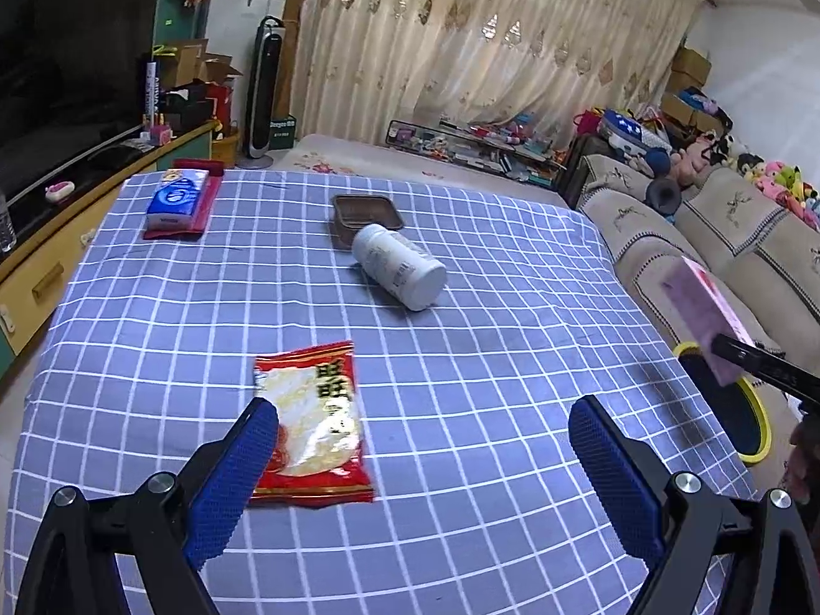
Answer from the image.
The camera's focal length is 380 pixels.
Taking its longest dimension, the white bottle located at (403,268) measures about 9 centimetres.
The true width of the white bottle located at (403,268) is 4 centimetres.
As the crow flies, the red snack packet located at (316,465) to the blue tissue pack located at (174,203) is 29 centimetres.
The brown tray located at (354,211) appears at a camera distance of 38 centimetres.
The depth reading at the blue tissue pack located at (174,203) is 31 centimetres.
